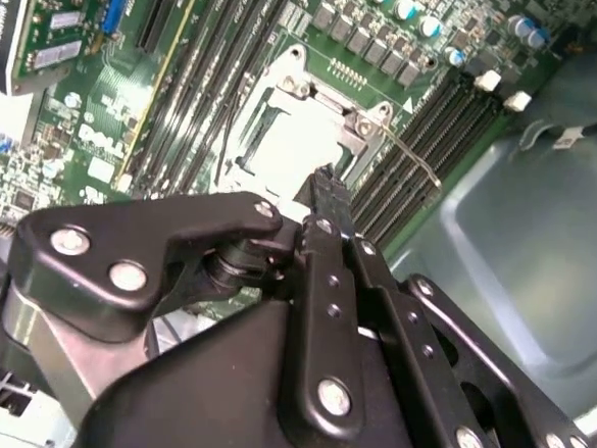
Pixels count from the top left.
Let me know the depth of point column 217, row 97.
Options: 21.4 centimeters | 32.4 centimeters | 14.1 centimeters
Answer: 21.4 centimeters
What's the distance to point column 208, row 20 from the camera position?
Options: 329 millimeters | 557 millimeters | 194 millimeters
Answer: 194 millimeters
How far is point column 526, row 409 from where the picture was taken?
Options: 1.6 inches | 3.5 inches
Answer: 3.5 inches
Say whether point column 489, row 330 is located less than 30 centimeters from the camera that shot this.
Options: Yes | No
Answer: Yes
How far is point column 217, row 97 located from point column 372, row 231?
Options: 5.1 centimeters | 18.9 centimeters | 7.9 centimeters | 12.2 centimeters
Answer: 12.2 centimeters
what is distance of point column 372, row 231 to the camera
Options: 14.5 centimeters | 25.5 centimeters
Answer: 25.5 centimeters
